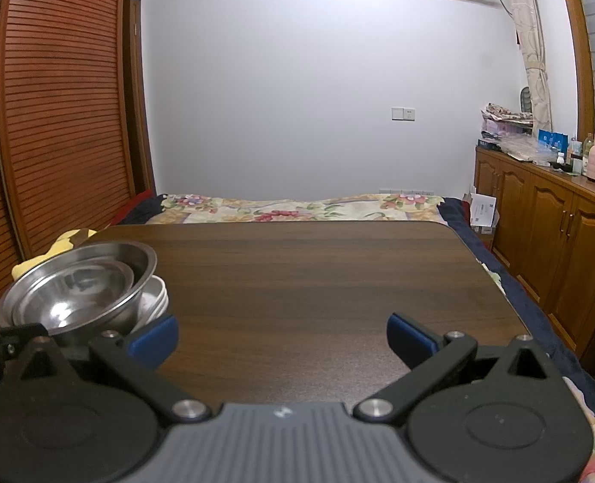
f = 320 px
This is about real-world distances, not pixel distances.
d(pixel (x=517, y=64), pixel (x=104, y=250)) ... 2.79 meters
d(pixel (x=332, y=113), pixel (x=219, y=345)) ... 2.14 meters
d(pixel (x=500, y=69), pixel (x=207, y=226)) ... 2.48 meters
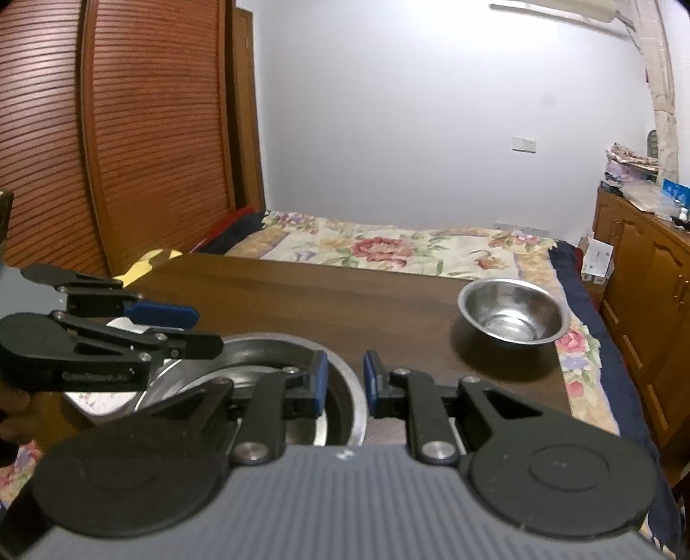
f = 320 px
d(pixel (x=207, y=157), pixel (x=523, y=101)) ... 1.93 meters
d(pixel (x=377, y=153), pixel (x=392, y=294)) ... 1.94 meters
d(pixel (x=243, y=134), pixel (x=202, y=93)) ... 1.11 meters
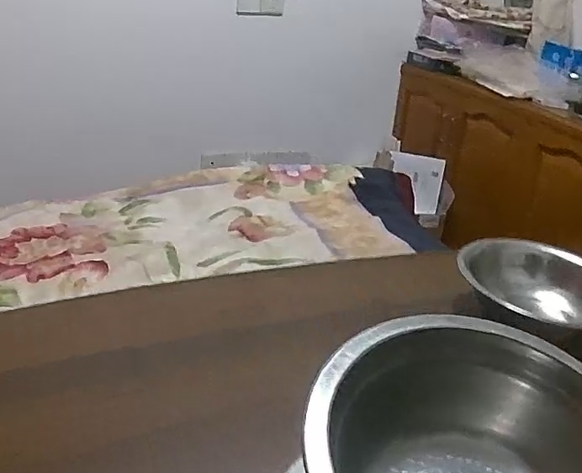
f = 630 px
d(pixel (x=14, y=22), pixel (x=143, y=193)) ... 0.98 meters
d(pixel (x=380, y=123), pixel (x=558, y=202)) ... 1.02 meters
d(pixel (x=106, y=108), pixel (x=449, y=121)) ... 1.20 meters
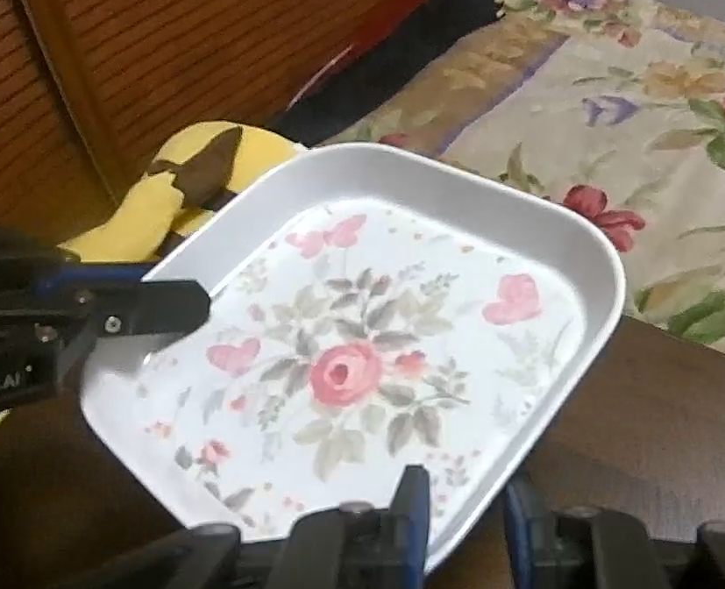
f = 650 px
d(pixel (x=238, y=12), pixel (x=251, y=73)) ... 0.10 meters
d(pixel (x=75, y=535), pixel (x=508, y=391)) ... 0.25 meters
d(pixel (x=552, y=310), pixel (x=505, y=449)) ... 0.05 meters
